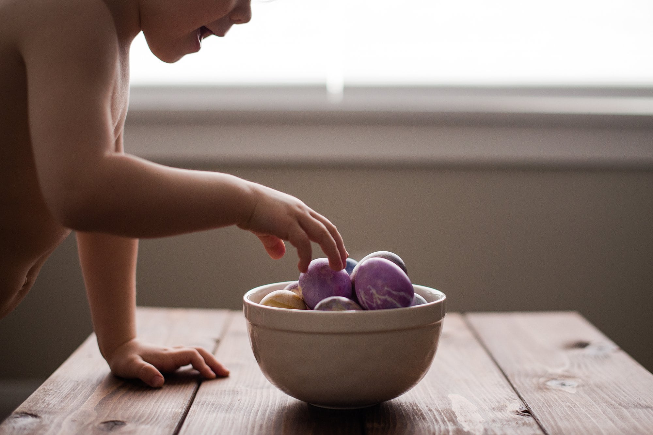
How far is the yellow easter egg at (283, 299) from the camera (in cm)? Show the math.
Edge pixels: (259, 302), (307, 307)
Physical size ≈ 4.9 cm
Apparent size = √((307 - 259)² + (307 - 302)²) = 48 px
Focal length ≈ 590 px
Depth = focal length × physical size / apparent size = 590 × 4.9 / 48 = 60.2 cm
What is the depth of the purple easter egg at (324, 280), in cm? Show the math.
Edge pixels: (301, 292), (350, 277)
Physical size ≈ 5.2 cm
Apparent size = √((350 - 301)² + (292 - 277)²) = 51 px
Depth = focal length × physical size / apparent size = 590 × 5.2 / 51 = 60.2 cm
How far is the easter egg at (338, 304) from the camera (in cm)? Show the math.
Edge pixels: (313, 308), (362, 308)
Physical size ≈ 4.6 cm
Apparent size = 362 - 313 = 49 px
Depth = focal length × physical size / apparent size = 590 × 4.6 / 49 = 55.4 cm
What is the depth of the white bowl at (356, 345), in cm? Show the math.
Edge pixels: (242, 308), (445, 312)
Physical size ≈ 19.0 cm
Apparent size = √((445 - 242)² + (312 - 308)²) = 203 px
Depth = focal length × physical size / apparent size = 590 × 19.0 / 203 = 55.2 cm
